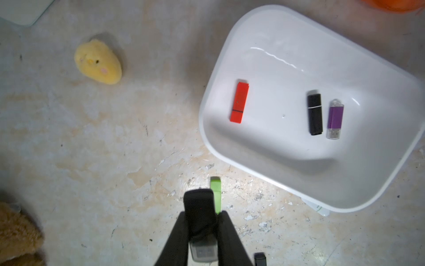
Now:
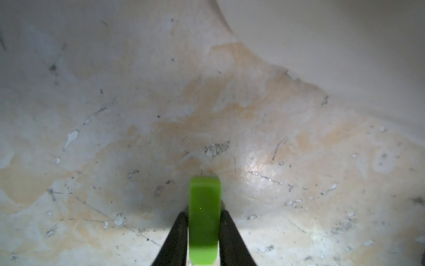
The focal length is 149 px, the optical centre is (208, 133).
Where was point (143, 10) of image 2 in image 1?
[192, 131]
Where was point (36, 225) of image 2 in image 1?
[146, 197]
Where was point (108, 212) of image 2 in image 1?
[174, 191]
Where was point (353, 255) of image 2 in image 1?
[266, 210]
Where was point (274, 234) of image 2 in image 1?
[234, 200]
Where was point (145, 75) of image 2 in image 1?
[191, 146]
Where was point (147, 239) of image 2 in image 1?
hidden
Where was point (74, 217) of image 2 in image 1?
[161, 193]
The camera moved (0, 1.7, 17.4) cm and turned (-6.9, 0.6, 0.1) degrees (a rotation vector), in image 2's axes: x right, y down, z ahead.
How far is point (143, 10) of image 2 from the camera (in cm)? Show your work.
Same point in image 1: (192, 131)
Lens distortion: small, but non-square pixels can throw off triangulation
Depth ≈ 6.3 cm
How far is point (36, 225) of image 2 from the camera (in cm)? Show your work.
Same point in image 1: (146, 197)
Lens distortion: small, but non-square pixels can throw off triangulation
Depth ≈ 9.5 cm
